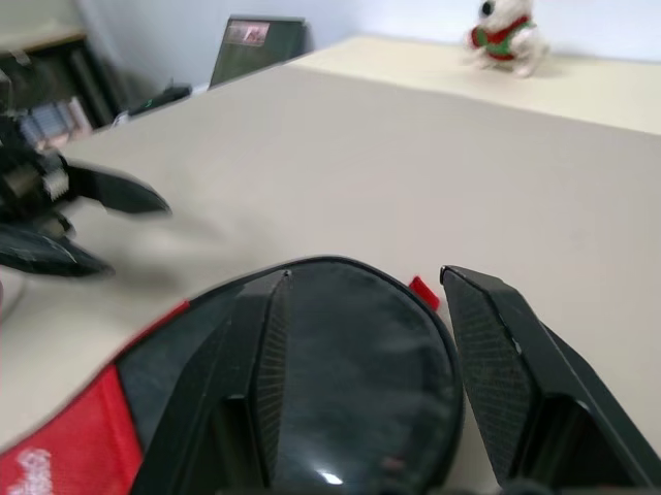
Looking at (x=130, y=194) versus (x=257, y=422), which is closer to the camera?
(x=257, y=422)

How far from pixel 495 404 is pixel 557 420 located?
1.3 centimetres

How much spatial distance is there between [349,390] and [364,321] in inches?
1.67

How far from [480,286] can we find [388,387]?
131 mm

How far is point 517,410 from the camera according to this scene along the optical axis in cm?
6.6

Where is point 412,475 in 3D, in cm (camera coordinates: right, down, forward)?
(3.6, 9.4, 16.6)

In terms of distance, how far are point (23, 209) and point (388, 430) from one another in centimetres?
24.5

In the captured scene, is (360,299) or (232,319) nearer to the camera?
(232,319)

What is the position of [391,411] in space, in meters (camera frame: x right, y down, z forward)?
(0.031, 0.077, 0.189)

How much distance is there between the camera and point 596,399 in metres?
0.06

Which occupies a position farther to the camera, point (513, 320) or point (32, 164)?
point (32, 164)

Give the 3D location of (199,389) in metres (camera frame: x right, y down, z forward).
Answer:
(-0.020, 0.022, 0.064)

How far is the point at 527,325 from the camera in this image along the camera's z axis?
0.07 meters

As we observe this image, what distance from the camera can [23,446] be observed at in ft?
0.67

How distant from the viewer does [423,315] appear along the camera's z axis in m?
0.22

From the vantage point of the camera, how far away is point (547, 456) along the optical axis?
65mm

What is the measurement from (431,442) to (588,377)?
0.13m

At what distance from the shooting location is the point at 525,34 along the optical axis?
504 mm

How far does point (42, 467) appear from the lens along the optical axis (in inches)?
7.52

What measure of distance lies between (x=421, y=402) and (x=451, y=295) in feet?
0.35

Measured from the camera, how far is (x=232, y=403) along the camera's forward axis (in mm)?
61
